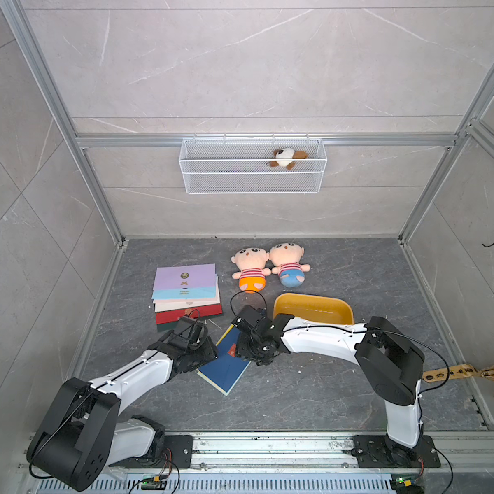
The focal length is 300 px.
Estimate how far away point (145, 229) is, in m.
1.247
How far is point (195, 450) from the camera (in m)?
0.762
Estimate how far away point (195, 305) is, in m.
1.027
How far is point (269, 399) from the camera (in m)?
0.835
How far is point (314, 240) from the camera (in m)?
1.224
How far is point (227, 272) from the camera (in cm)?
111.3
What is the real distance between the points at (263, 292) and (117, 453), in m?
0.648
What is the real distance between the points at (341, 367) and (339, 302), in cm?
19.7
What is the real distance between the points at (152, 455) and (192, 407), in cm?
16.9
